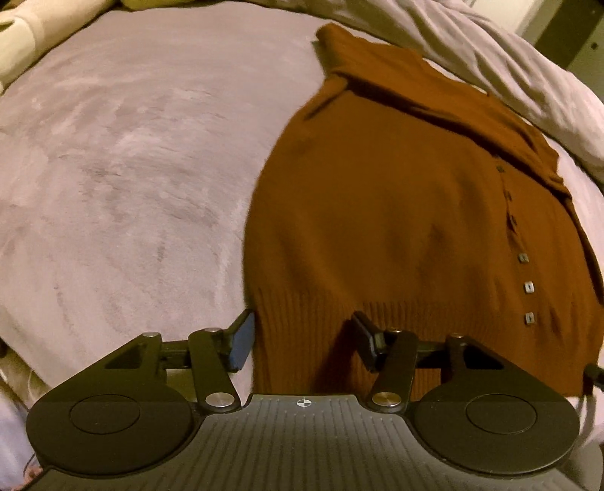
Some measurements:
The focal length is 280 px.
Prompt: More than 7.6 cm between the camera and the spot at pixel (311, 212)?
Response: yes

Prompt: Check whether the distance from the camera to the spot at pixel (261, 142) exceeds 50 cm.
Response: no

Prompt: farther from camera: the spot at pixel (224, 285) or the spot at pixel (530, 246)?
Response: the spot at pixel (530, 246)

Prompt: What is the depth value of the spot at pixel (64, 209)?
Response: approx. 14.9 cm

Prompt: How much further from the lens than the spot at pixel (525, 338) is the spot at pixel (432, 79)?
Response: approx. 15.9 cm

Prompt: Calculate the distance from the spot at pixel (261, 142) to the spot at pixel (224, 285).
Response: approx. 11.5 cm

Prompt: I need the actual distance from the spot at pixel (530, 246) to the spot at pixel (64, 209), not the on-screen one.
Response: approx. 40.9 cm

